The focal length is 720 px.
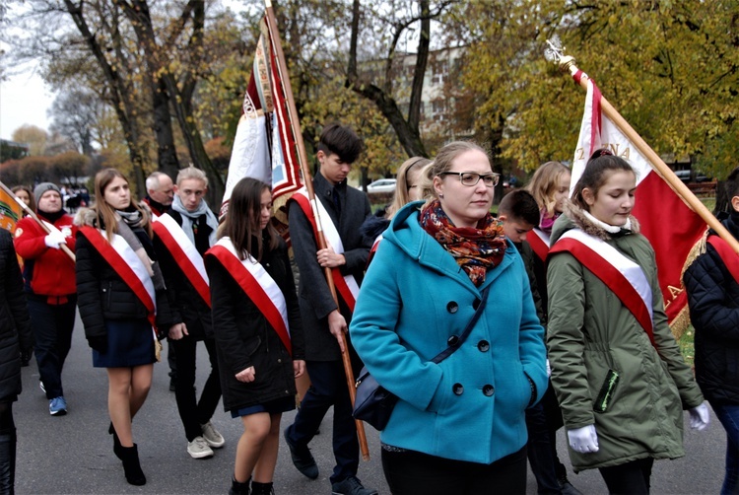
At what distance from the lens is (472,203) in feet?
7.97

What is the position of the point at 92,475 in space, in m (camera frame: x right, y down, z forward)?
(-1.82, 1.50, 4.74)

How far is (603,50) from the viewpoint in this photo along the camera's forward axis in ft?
35.6

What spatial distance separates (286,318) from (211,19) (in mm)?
14409

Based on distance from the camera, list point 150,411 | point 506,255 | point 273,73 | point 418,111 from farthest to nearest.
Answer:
point 418,111 > point 150,411 > point 273,73 > point 506,255

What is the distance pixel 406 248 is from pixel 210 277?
1739 mm

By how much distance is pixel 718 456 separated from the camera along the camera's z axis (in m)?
4.77

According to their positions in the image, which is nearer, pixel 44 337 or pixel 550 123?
pixel 44 337

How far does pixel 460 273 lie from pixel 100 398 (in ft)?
17.0

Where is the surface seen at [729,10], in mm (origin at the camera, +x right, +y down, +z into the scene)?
(4312, -2837, 8656)

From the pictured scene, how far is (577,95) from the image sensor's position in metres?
11.0

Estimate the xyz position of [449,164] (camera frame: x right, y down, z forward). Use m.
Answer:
(0.28, -0.29, 2.48)

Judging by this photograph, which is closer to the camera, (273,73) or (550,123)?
(273,73)

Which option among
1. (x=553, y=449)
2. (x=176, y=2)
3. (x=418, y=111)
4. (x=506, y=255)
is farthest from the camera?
(x=176, y=2)

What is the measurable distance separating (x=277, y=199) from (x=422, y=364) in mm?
2585

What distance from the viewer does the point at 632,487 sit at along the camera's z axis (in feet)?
9.43

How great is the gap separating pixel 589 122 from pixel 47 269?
15.8 feet

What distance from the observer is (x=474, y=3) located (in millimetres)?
11203

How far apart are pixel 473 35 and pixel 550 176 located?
971 centimetres

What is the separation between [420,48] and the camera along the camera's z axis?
14.5 meters

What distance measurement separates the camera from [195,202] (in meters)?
5.11

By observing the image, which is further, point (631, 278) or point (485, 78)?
point (485, 78)

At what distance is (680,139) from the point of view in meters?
10.1
